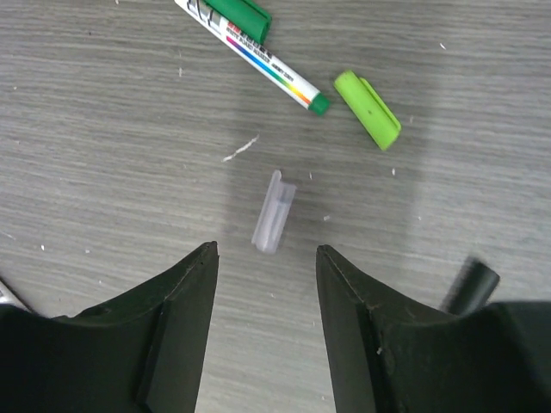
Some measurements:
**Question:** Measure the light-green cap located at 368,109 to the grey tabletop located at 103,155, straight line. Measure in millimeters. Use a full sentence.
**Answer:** The Euclidean distance from the light-green cap located at 368,109 to the grey tabletop located at 103,155 measures 159 millimeters.

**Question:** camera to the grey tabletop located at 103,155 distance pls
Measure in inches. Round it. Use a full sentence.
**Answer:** The grey tabletop located at 103,155 has a depth from the camera of 8 inches.

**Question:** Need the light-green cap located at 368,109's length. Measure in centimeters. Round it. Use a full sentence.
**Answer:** Judging from the image, the light-green cap located at 368,109 is about 4 centimeters long.

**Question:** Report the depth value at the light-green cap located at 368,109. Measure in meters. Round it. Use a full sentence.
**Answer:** Measured from the camera, the light-green cap located at 368,109 is 0.16 meters away.

